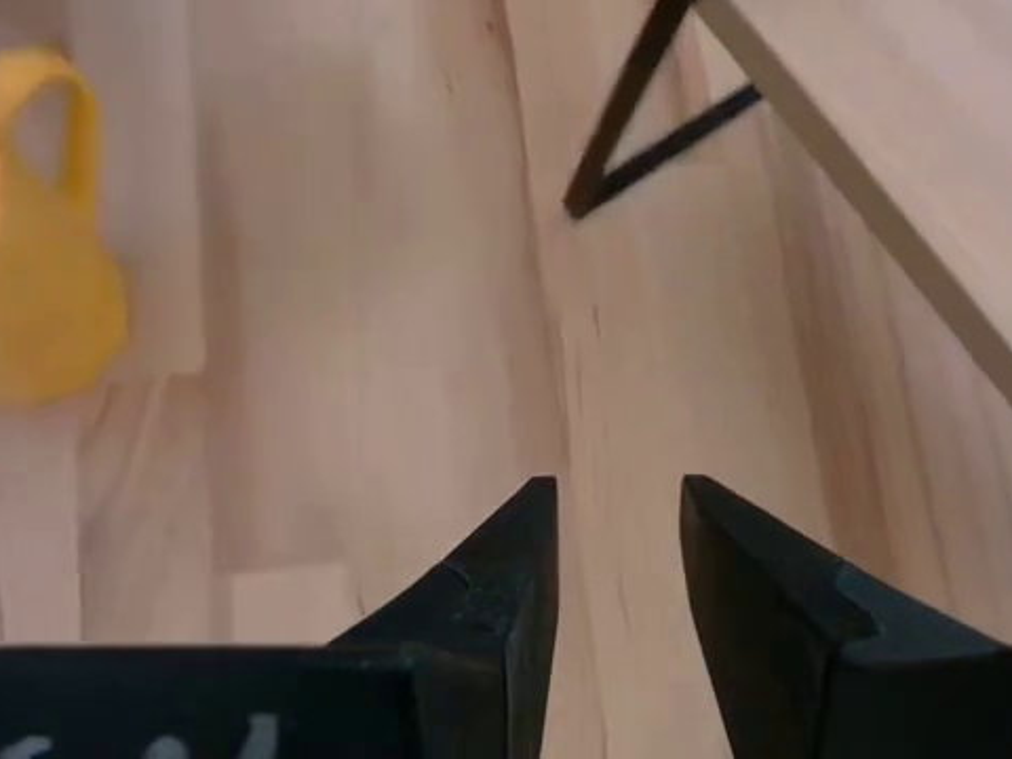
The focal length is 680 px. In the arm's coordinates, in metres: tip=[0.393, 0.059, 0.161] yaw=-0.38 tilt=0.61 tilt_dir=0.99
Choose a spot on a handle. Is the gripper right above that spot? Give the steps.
Handle: at (26, 70)
Where the gripper would land: (528, 528)
Gap right in the picture ≈ -0.159 m
Gap up in the picture ≈ 0.129 m
Picture right, in the arm's axes = (cos(yaw), sin(yaw)) = (cos(-0.38), sin(-0.38)) = (0.929, -0.371)
Picture up, in the arm's axes = (-sin(yaw), cos(yaw)) = (0.371, 0.929)
Move = gap right · picture right + gap up · picture up = -0.159 · (0.929, -0.371) + 0.129 · (0.371, 0.929) = (-0.100, 0.179) m
Goal = tip + move = (0.393, 0.059) + (-0.100, 0.179) = (0.293, 0.238) m
Length of the move = √((-0.100)² + 0.179²) = 0.205 m
Lined up (within 0.02 m)? 0.205 ≥ 0.02, so no
